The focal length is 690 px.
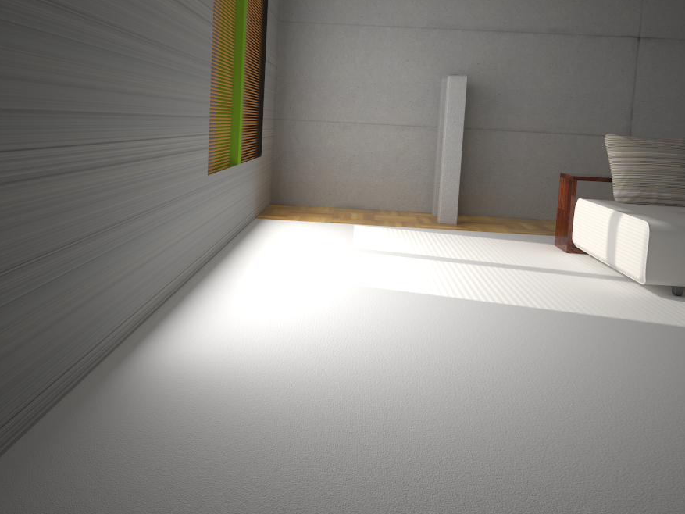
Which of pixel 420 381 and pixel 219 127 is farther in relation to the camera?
pixel 219 127

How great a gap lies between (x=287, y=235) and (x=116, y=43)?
3756mm

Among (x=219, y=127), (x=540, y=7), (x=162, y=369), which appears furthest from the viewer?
(x=540, y=7)

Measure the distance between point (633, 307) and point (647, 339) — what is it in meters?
0.73

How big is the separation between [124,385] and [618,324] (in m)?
2.84

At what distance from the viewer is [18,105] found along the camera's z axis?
2095 millimetres

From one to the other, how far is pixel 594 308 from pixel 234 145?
10.9 ft

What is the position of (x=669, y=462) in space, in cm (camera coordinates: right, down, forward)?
(112, 70, 248)

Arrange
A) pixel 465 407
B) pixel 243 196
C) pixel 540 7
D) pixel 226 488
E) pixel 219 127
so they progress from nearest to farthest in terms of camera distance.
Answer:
pixel 226 488, pixel 465 407, pixel 219 127, pixel 243 196, pixel 540 7

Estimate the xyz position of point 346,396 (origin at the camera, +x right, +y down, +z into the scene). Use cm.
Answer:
(1, 56, 287)

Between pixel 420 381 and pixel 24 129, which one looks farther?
pixel 420 381

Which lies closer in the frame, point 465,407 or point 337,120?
point 465,407

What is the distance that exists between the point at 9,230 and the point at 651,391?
8.77ft

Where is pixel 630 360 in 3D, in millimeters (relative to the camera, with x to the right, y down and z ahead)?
(1427, 507, 3537)

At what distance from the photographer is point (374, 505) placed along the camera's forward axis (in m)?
2.09

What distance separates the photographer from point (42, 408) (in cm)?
249

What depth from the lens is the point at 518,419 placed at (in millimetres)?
2758

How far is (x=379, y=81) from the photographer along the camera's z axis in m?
8.53

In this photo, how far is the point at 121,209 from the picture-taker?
3.14 meters

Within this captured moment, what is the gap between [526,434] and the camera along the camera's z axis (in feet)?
8.62

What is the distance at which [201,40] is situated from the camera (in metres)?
4.43

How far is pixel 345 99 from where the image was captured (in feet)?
28.2

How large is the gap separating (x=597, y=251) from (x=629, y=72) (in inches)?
149
